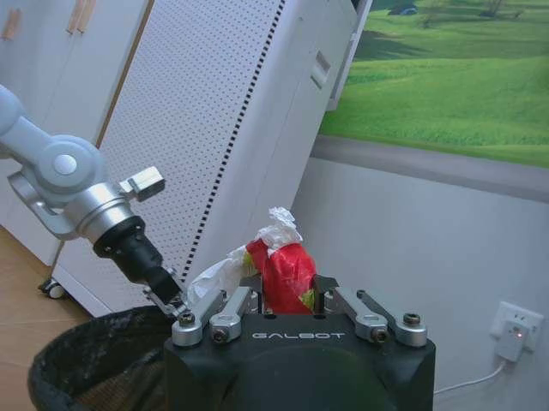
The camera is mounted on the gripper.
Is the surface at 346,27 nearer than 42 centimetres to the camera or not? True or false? False.
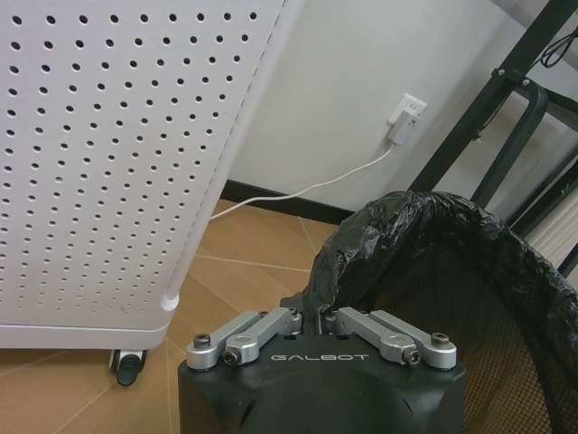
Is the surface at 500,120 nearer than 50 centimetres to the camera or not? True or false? False.
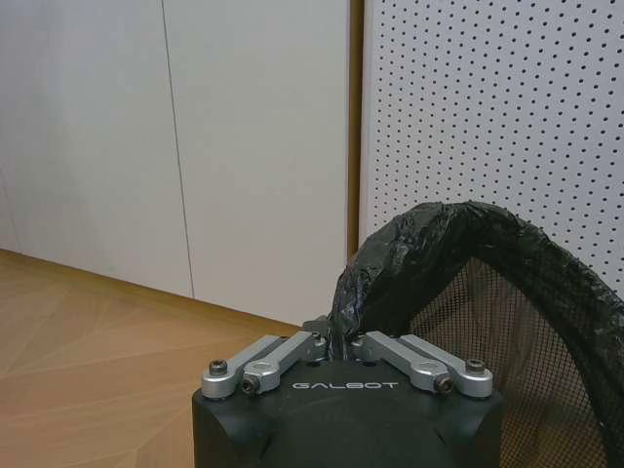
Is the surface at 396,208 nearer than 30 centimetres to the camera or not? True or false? False.
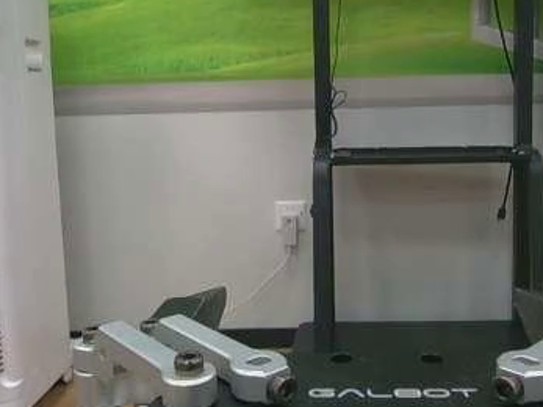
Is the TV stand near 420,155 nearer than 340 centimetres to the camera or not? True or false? True.
